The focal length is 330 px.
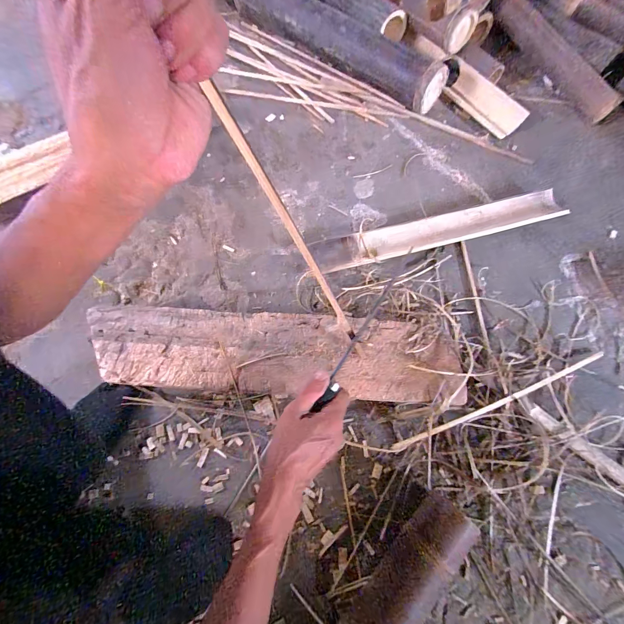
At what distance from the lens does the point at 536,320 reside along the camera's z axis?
1.782 feet

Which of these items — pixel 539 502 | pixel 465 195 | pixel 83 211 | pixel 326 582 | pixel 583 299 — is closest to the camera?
pixel 83 211

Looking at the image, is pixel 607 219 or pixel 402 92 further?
pixel 402 92

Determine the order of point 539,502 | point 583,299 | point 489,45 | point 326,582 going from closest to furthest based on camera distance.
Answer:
point 326,582 → point 539,502 → point 583,299 → point 489,45

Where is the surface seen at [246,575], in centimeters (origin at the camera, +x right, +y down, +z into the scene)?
(-5.8, 23.2, 29.2)

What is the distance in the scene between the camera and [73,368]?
20.63 inches

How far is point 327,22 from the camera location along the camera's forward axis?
2.285ft

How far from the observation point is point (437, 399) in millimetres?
455

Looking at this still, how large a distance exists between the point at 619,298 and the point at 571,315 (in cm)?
10.6

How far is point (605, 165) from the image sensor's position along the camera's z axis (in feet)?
2.088

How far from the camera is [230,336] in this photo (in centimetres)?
49.3

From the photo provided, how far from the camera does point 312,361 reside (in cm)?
48.2

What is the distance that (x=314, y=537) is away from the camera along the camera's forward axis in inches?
17.49

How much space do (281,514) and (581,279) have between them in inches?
24.07

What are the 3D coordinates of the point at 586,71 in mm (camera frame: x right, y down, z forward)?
(560, -491, 677)

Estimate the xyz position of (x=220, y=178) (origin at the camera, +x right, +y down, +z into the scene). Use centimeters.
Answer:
(-18.2, -26.5, 66.0)

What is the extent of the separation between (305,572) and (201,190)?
0.647 m

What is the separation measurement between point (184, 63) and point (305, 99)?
642mm

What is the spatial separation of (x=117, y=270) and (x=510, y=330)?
0.684m

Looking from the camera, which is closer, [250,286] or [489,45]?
[250,286]

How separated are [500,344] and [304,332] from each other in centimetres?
31.3

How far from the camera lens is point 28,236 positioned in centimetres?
20.4

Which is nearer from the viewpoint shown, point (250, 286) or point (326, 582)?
point (326, 582)
